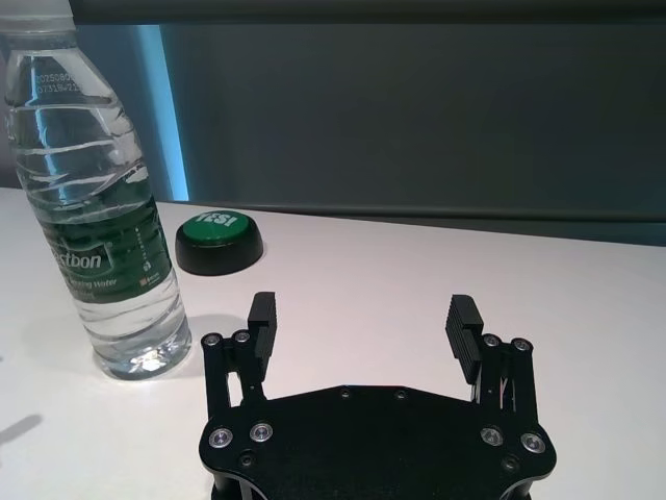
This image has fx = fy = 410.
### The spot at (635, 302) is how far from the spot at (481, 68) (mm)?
roughly 444 millimetres

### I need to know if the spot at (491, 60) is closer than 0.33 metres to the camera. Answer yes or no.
no

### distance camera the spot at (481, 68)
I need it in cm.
roughly 64 centimetres

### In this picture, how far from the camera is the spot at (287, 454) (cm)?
roughly 9 centimetres

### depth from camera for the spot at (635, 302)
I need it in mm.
roughly 342 millimetres

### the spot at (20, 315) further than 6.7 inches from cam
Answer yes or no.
yes

